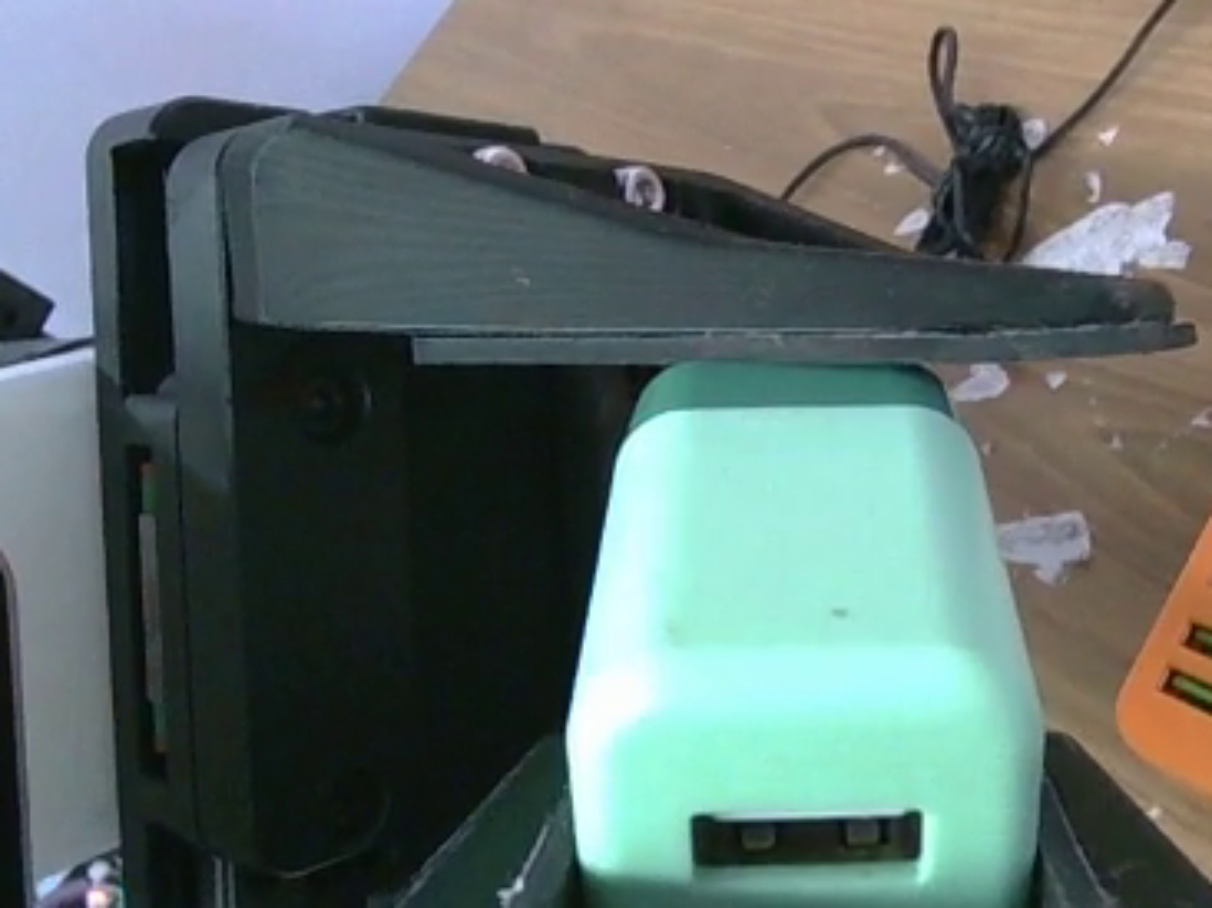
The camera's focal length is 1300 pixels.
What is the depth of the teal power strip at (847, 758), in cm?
6.9
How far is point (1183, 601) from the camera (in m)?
0.24
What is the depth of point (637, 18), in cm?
55.9
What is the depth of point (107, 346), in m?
0.13
